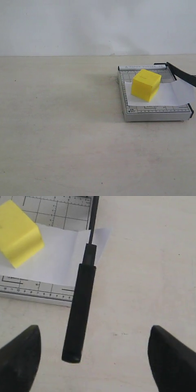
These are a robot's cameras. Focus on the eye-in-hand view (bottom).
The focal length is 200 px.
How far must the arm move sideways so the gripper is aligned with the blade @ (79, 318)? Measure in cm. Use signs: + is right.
-1.5
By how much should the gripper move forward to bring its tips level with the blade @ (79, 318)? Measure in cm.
6.9
